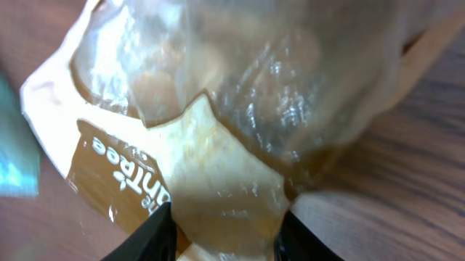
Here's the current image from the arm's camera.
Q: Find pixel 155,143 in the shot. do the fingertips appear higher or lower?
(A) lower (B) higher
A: A
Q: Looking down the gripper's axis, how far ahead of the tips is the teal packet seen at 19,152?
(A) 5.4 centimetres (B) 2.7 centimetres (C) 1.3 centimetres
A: A
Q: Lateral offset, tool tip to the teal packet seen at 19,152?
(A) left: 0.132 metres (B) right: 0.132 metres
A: A
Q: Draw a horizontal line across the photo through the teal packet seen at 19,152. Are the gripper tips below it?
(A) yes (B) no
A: A
